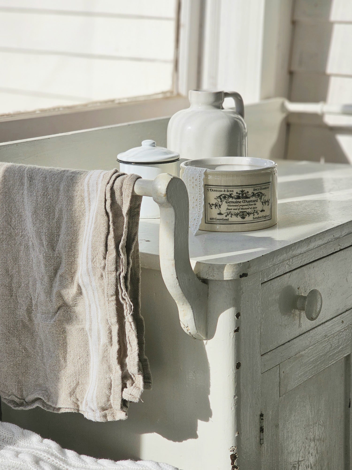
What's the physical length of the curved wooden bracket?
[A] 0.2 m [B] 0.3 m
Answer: A
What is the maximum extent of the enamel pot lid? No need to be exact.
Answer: 0.1 m
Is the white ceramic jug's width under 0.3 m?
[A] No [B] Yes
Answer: B
